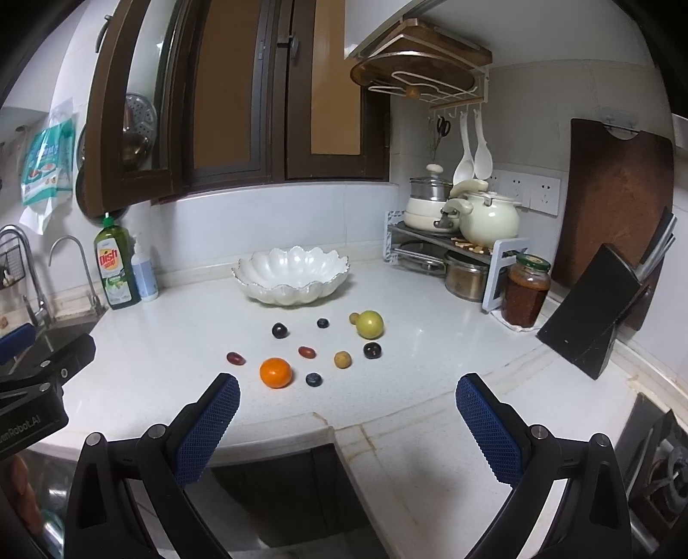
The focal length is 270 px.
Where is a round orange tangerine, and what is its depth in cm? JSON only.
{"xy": [275, 372], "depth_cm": 34.0}
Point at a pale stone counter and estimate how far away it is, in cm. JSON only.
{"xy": [171, 344], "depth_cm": 42.2}
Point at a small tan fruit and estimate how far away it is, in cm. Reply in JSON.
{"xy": [342, 359], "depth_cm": 38.5}
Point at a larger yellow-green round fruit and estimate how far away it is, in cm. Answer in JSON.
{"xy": [369, 324], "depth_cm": 44.4}
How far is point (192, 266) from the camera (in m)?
0.685
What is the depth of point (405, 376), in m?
0.376
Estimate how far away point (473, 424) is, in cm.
8.9
